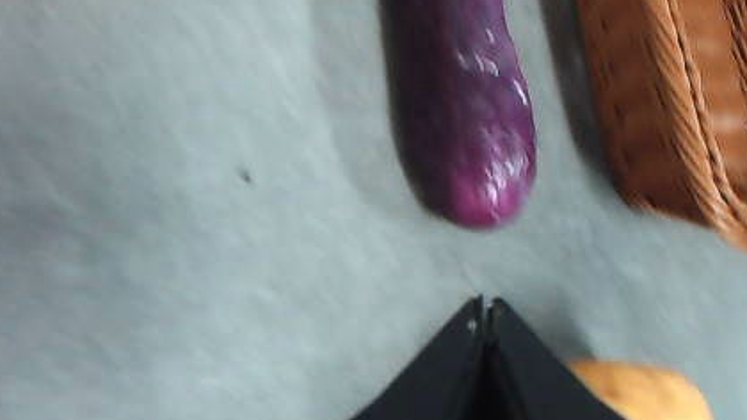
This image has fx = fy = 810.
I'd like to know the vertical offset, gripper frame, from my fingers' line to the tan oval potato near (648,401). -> Down 3.4 in
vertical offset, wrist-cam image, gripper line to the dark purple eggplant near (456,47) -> Up 0.5 in
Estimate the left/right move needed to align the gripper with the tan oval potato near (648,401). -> Right 2.0 in
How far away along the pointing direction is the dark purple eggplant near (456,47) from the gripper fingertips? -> 6.0 in
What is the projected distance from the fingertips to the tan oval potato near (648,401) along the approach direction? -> 3.8 in
